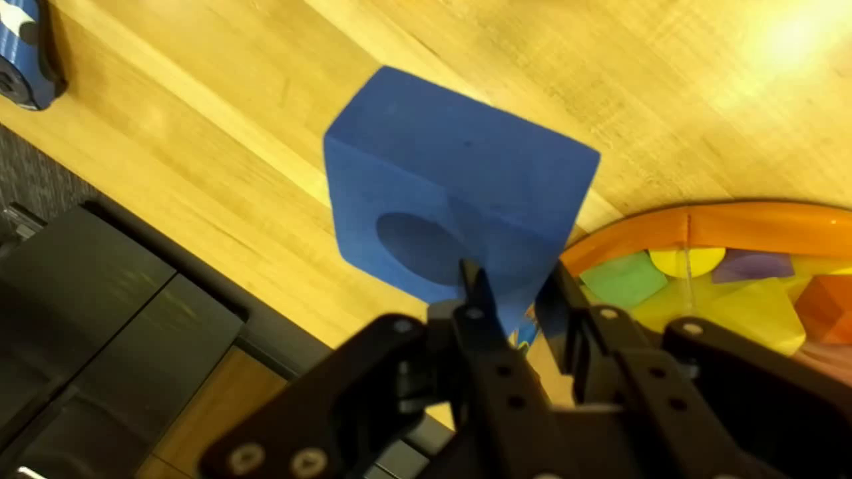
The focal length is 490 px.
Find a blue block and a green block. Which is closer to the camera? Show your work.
Blue block: pixel (460, 181), depth ≈ 14.5 cm
Green block: pixel (626, 280), depth ≈ 28.3 cm
Compare the depths: 14.5 < 28.3
Answer: blue block
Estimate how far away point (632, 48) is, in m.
0.248
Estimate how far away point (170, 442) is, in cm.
211.3
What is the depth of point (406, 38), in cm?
28.0
